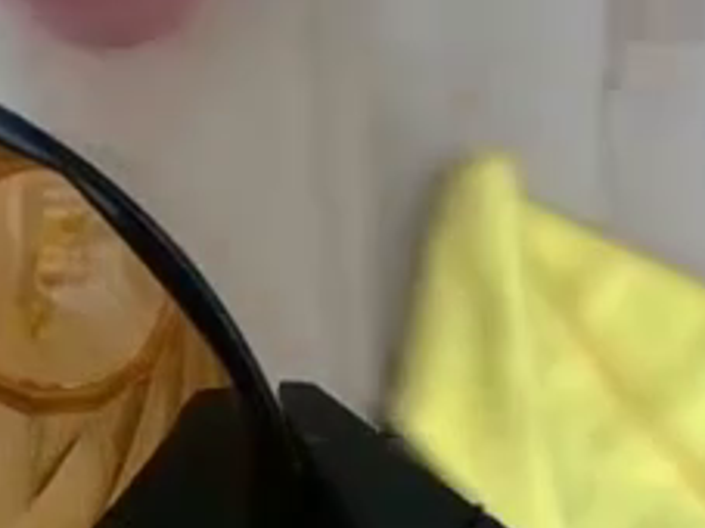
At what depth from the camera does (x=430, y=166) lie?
1.133 feet

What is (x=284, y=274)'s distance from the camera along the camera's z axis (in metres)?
0.337

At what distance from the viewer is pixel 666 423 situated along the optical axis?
359mm

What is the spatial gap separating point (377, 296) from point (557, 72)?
0.310 feet

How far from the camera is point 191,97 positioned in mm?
327

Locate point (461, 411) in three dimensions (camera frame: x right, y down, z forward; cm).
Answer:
(3.3, 4.7, 33.7)

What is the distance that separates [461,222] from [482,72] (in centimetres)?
5.0

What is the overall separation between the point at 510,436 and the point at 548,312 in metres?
0.043

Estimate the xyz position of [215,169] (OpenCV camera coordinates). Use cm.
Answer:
(-4.6, -3.1, 33.0)

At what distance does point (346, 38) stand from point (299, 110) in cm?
2.8

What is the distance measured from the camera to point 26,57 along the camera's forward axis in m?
0.315

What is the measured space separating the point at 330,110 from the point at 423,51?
0.036 m

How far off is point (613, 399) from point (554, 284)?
0.139 ft

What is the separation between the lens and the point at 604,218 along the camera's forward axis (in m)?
0.359

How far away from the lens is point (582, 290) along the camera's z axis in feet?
1.160

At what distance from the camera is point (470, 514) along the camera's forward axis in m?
0.076

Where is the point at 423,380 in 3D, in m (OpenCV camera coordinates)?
(0.021, 0.038, 0.338)

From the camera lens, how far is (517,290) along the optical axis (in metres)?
0.341
